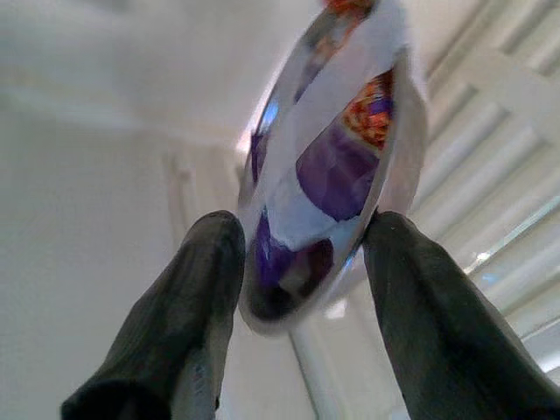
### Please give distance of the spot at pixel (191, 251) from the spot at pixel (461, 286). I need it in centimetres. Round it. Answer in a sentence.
The Euclidean distance from the spot at pixel (191, 251) to the spot at pixel (461, 286) measures 5 cm.

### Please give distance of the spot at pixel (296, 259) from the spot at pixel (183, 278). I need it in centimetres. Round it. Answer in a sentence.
The Euclidean distance from the spot at pixel (296, 259) to the spot at pixel (183, 278) measures 6 cm.

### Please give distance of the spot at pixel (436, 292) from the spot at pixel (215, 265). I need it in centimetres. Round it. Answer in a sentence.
The Euclidean distance from the spot at pixel (436, 292) to the spot at pixel (215, 265) measures 4 cm.

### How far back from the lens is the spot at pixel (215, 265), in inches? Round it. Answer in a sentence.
Seen from the camera, the spot at pixel (215, 265) lies at a depth of 3 in.

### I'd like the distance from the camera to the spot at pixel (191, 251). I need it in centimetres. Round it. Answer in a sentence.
Seen from the camera, the spot at pixel (191, 251) lies at a depth of 7 cm.

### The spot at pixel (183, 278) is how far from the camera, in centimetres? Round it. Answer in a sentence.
Looking through the camera, the spot at pixel (183, 278) is about 7 cm away.

